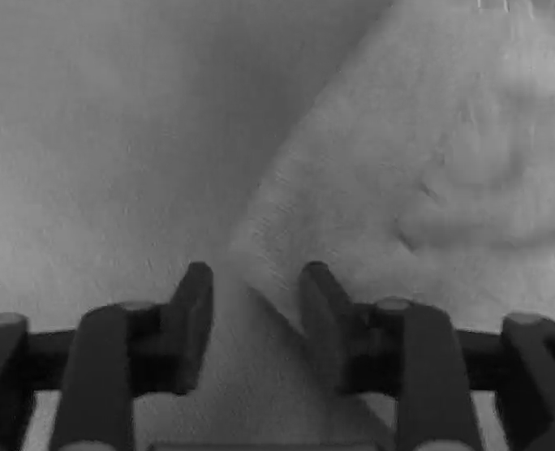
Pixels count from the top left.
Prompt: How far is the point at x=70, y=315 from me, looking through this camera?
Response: 7.4 in

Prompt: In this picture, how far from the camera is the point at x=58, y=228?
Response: 7.9 in

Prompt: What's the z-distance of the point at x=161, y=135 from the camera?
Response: 9.0 in

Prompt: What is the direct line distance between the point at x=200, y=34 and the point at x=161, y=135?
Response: 2.3 in

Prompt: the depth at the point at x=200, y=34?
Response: 10.1 in

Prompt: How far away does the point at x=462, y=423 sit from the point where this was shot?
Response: 2.7 in

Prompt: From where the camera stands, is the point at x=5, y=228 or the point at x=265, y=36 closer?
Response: the point at x=5, y=228

